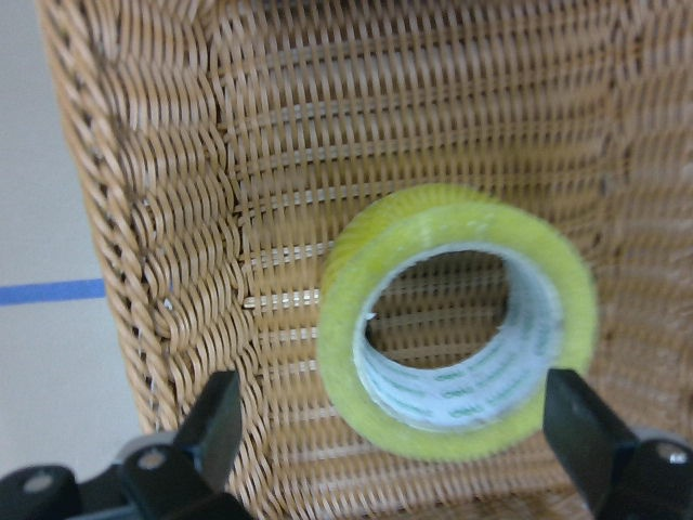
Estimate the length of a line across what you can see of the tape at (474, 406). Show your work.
Physical size ≈ 10.7 cm
Opposite edges: (320, 313), (595, 334)
Apparent size = sqrt((595 - 320)^2 + (334 - 313)^2) = 276 px
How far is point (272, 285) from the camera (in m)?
0.24
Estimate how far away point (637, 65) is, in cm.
20.5
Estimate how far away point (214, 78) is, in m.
0.22
